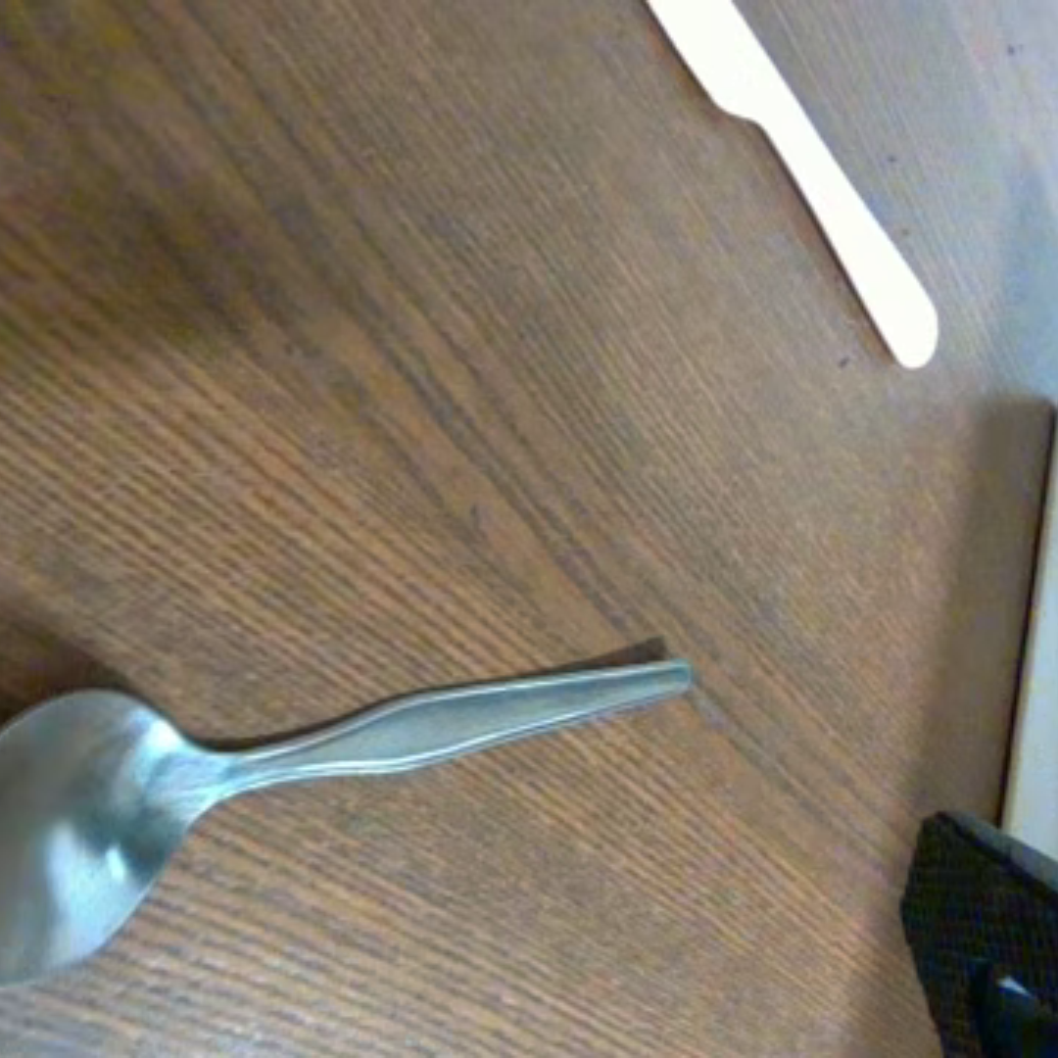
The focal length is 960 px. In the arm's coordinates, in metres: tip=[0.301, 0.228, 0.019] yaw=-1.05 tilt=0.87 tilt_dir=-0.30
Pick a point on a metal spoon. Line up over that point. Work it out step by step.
Metal spoon: at (63, 812)
Where the gripper would land: (264, 811)
Gap right in the picture ≈ -0.029 m
Gap up in the picture ≈ 0.004 m
Picture right, in the arm's axes = (cos(yaw), sin(yaw)) = (cos(-1.05), sin(-1.05)) = (0.498, -0.867)
Picture up, in the arm's axes = (-sin(yaw), cos(yaw)) = (0.867, 0.498)
Move = gap right × picture right + gap up × picture up = -0.029 × (0.498, -0.867) + 0.004 × (0.867, 0.498) = (-0.011, 0.027) m
Goal = tip + move = (0.301, 0.228) + (-0.011, 0.027) = (0.290, 0.255) m
Distance to move = √((-0.011)² + 0.027²) = 0.029 m
Lined up already (within 0.02 m)? 0.029 ≥ 0.02, so no
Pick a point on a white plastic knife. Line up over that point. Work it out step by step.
White plastic knife: at (730, 69)
Where the gripper would land: (264, 811)
Gap right in the picture ≈ 0.109 m
Gap up in the picture ≈ 0.144 m
Picture right, in the arm's axes = (cos(yaw), sin(yaw)) = (cos(-1.05), sin(-1.05)) = (0.498, -0.867)
Picture up, in the arm's axes = (-sin(yaw), cos(yaw)) = (0.867, 0.498)
Move = gap right × picture right + gap up × picture up = 0.109 × (0.498, -0.867) + 0.144 × (0.867, 0.498) = (0.179, -0.023) m
Goal = tip + move = (0.301, 0.228) + (0.179, -0.023) = (0.480, 0.205) m
Distance to move = √(0.179² + (-0.023)²) = 0.180 m
Lined up already (within 0.02 m)? 0.180 ≥ 0.02, so no
